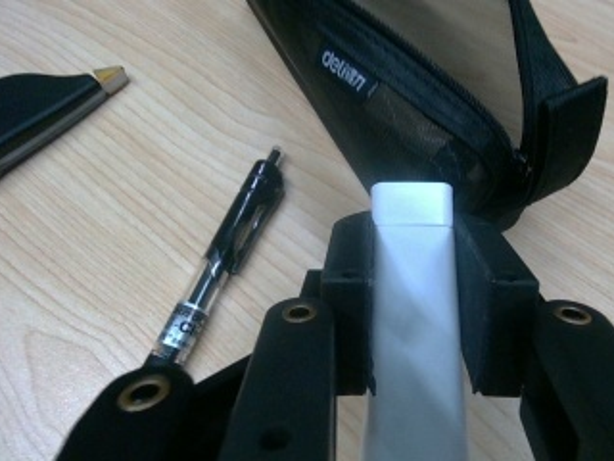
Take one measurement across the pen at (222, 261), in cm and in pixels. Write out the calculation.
Actual span ~ 1.3 cm
Edge pixels: (206, 252), (238, 270)
Span in pixels = sqrt((238 - 206)**2 + (270 - 252)**2) = 37 px
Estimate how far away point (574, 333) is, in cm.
6.6
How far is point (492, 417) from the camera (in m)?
0.14
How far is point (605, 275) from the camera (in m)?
0.17
